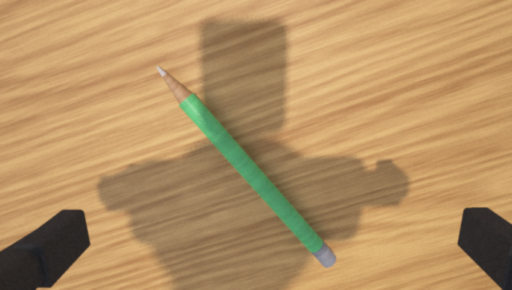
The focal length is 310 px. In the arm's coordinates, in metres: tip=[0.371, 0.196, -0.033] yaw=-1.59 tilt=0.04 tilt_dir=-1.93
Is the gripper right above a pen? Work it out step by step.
Pen: at (249, 170)
Spot straight below the gripper: (263, 155)
Error right in the picture: about -0.006 m
Error up in the picture: about -0.004 m
Picture right, in the arm's axes = (cos(yaw), sin(yaw)) = (cos(-1.59), sin(-1.59)) = (-0.019, -1.000)
Picture up, in the arm's axes = (-sin(yaw), cos(yaw)) = (1.000, -0.019)
Move = error right * picture right + error up * picture up = -0.006 * (-0.019, -1.000) + (-0.004) * (1.000, -0.019) = (-0.004, 0.006) m
New position = tip + move = (0.371, 0.196) + (-0.004, 0.006) = (0.367, 0.202) m
Distance to move = sqrt((-0.004)^2 + 0.006^2) = 0.007 m
Lined up (within 0.02 m)? 0.007 < 0.02, so yes
